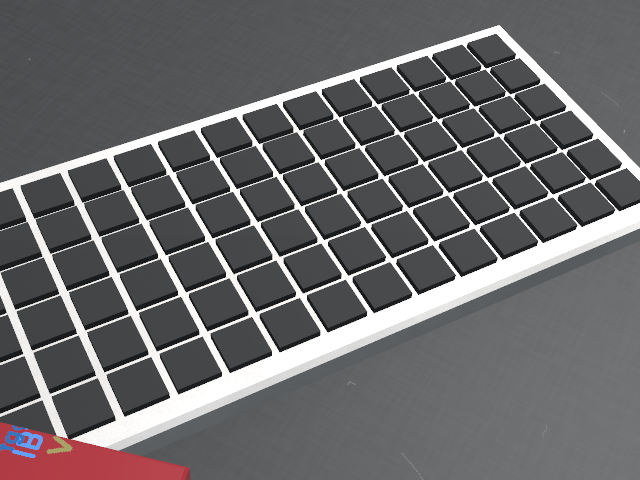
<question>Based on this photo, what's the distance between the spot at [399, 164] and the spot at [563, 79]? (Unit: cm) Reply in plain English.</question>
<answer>11.5 cm</answer>
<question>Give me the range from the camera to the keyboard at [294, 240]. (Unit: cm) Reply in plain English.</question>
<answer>Close to 37.0 cm.</answer>
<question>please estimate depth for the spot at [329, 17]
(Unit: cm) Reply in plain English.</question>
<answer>It's 48.3 cm away.</answer>
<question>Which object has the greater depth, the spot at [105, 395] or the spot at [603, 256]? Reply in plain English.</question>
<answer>The spot at [603, 256], by depth.</answer>
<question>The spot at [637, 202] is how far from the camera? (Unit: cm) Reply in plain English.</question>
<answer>Around 39.4 cm.</answer>
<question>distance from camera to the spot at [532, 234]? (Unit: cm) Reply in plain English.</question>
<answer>Close to 37.8 cm.</answer>
